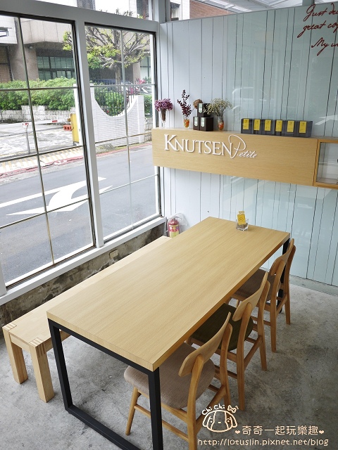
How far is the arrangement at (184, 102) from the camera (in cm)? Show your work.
Edge pixels: (182, 90), (188, 118)
True size ≈ 28.4 cm
Size in the image = √((188 - 182)² + (118 - 90)²) = 29 px
Focal length ≈ 360 px
Depth = focal length × true size / size in the image = 360 × 28.4 / 29 = 352.6 cm
